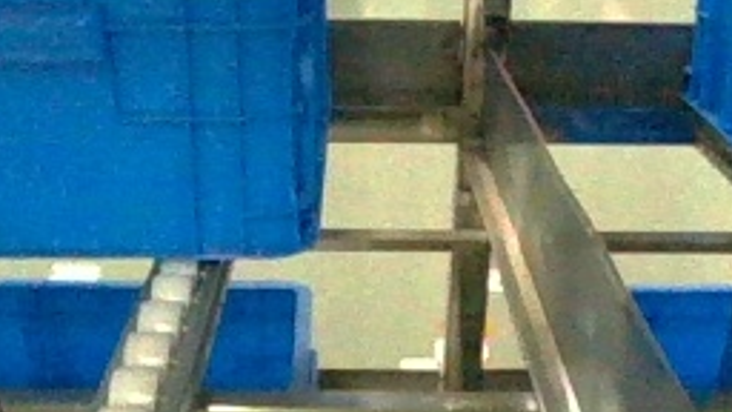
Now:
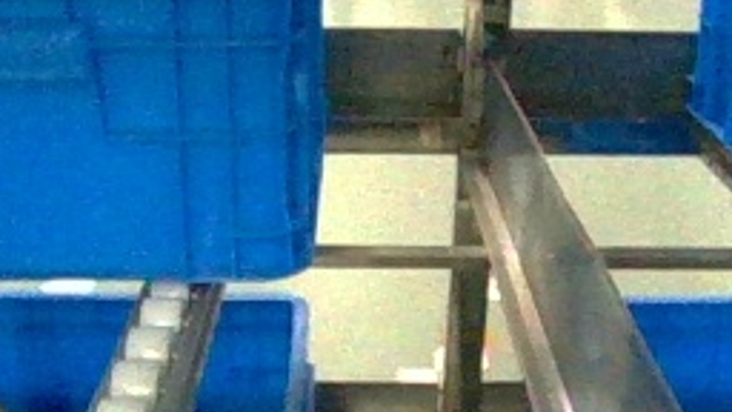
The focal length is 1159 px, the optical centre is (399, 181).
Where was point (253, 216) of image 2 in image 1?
[260, 195]
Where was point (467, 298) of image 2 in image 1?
[468, 288]
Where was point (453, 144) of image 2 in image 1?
[454, 133]
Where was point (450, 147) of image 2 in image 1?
[451, 136]
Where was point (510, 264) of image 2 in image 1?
[510, 247]
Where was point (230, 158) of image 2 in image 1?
[238, 140]
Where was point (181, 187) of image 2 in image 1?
[191, 167]
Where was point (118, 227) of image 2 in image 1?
[129, 206]
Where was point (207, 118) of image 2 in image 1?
[216, 101]
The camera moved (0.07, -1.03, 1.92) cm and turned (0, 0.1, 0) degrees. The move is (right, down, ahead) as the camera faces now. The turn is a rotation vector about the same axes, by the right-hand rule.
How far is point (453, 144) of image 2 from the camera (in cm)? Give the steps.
Match in image 1: (454, 133)
Lens distortion: small
With the camera's turn undone = (454, 133) rotated by (0, -0.1, 0) degrees = (452, 133)
Parallax in y = 133 − 144 = -11 px
Pixels from centre = 133 − 181 = -48 px
Depth = (focal length × move down − pixels from centre × move ahead) / parallax = (1159 × (-1.03) − (-48) × 1.92) / (-11) = (-1193.77 − (-92.16)) / (-11) = -1101.61 / (-11) = 100.1 cm
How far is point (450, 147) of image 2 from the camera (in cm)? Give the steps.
Match in image 1: (451, 136)
Lens distortion: small
With the camera's turn undone = (451, 136) rotated by (0, -0.1, 0) degrees = (449, 136)
Parallax in y = 136 − 147 = -11 px
Pixels from centre = 136 − 181 = -45 px
Depth = (focal length × move down − pixels from centre × move ahead) / parallax = (1159 × (-1.03) − (-45) × 1.92) / (-11) = (-1193.77 − (-86.4)) / (-11) = -1107.37 / (-11) = 100.7 cm
